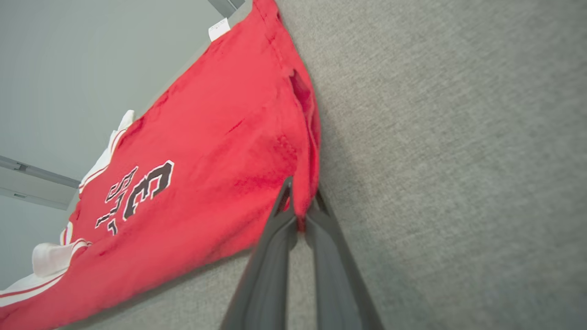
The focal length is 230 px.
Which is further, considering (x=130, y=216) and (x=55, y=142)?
(x=55, y=142)

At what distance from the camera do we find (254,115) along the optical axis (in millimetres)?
158

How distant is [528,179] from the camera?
7.4 centimetres

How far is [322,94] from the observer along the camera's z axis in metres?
0.139

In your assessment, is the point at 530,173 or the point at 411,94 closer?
the point at 530,173

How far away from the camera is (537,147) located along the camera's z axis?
2.95 inches

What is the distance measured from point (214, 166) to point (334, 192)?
0.092 m

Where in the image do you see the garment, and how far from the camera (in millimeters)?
(220, 161), 161 millimeters

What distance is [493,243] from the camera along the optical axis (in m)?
0.074

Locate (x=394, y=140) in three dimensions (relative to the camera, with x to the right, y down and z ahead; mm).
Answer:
(47, -11, 104)

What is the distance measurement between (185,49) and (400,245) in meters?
0.773

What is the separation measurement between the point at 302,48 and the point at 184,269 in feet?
0.570

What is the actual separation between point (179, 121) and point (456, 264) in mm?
248

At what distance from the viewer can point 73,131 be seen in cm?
78.8

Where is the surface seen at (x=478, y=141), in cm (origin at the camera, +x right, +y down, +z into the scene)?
(7.2, -0.9, 8.6)

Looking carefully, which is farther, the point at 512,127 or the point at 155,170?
the point at 155,170

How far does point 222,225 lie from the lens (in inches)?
5.25

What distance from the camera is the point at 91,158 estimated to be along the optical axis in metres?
0.895
